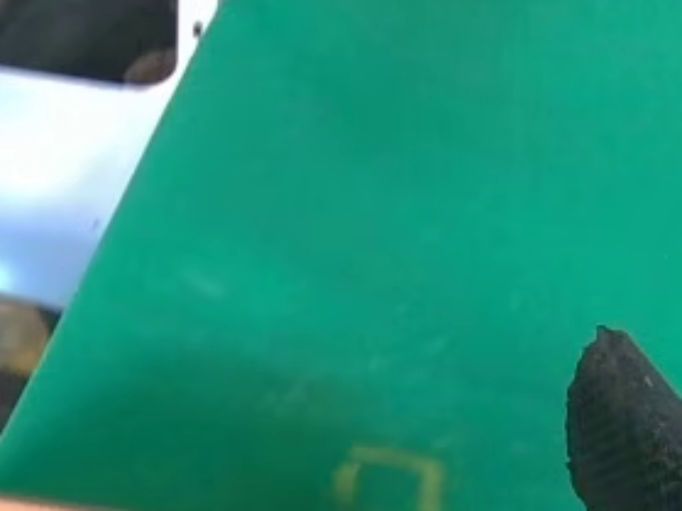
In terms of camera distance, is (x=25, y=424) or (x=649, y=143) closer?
(x=25, y=424)

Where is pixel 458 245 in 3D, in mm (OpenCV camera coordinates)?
(52, -4, 504)

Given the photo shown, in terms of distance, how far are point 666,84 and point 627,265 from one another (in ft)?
0.50

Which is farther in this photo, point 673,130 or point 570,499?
point 673,130

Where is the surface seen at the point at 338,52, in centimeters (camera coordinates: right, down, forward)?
(-0.4, -11.3, 61.0)

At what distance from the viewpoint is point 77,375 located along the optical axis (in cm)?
42.5

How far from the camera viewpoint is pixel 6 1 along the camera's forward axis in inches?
51.65

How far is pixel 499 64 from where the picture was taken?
2.019ft

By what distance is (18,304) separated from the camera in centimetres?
55.5

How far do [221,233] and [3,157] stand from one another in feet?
0.88

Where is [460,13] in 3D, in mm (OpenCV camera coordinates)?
(67, -141, 649)

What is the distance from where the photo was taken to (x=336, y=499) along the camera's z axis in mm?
396

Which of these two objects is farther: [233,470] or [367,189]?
[367,189]

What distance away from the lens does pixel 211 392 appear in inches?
16.80

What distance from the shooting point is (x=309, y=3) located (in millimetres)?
645

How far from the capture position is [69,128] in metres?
0.72

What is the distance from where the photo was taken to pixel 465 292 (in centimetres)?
48.4

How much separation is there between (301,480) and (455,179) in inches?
7.76

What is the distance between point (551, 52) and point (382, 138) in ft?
0.43

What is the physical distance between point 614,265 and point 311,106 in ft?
0.57

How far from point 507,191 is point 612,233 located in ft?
0.17
